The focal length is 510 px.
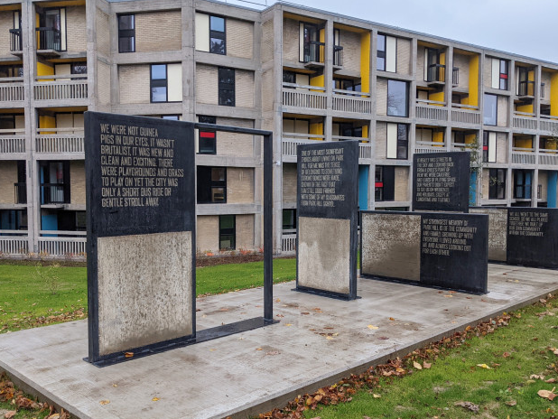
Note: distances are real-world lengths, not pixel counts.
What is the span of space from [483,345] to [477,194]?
1090 inches

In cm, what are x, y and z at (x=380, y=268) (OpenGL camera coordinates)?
(290, -169, -1460)

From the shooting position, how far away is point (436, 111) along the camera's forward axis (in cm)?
3524

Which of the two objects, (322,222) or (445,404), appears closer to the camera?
(445,404)

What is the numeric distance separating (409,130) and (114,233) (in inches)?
1167

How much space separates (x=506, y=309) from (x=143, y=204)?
7.81 meters

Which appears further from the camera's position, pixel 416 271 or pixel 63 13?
pixel 63 13

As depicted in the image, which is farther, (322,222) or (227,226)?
(227,226)

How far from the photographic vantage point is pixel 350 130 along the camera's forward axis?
3346 cm

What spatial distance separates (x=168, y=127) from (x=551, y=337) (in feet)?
24.5

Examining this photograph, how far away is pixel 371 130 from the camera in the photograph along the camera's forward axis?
31.6 meters

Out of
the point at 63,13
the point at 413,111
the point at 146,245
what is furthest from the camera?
the point at 413,111

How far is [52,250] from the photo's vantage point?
90.1 ft

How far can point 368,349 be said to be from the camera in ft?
26.1

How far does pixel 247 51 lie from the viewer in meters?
29.7

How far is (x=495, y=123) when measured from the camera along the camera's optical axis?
130 ft

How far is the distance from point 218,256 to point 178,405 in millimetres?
22337

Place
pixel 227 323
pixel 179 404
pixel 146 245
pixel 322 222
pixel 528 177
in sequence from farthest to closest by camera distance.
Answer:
pixel 528 177 → pixel 322 222 → pixel 227 323 → pixel 146 245 → pixel 179 404

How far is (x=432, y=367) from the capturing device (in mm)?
7575

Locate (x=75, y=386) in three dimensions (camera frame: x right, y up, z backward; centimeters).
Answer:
(-258, -225, -645)

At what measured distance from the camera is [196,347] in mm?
8149

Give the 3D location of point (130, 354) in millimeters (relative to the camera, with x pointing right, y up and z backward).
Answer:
(-2215, -2162, -7605)

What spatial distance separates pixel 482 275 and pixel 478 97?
28.4m
